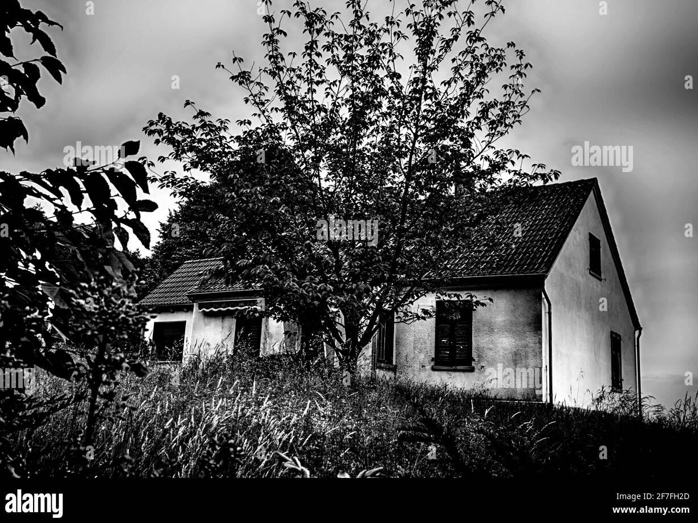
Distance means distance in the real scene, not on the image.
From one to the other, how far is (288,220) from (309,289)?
4.56ft

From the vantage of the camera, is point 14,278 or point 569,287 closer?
point 14,278

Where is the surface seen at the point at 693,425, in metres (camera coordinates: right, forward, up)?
(6.26, 10.26, -2.98)

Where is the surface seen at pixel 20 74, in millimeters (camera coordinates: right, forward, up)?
(-1399, 2385, 795)

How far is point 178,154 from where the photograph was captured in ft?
36.1

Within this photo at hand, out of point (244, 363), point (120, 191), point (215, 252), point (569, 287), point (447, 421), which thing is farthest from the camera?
point (569, 287)

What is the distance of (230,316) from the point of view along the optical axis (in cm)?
2013

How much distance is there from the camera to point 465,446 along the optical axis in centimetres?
706

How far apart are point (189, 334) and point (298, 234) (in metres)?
11.8

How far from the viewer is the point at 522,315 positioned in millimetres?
15314

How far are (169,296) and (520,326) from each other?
14.8m

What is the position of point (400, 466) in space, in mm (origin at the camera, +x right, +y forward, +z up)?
(530, 5864, -2135)

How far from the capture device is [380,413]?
26.0ft

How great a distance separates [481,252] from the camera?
53.7 feet

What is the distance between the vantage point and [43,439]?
4459mm

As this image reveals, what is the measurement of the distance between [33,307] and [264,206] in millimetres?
8222

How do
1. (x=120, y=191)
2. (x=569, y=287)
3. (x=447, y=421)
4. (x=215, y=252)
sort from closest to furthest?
(x=120, y=191) < (x=447, y=421) < (x=215, y=252) < (x=569, y=287)

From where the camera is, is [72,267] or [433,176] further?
[433,176]

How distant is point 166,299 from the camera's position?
76.3ft

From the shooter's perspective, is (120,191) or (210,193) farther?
(210,193)

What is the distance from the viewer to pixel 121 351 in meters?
2.46

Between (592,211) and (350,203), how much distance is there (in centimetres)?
1149

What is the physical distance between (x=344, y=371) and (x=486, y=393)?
4.85m
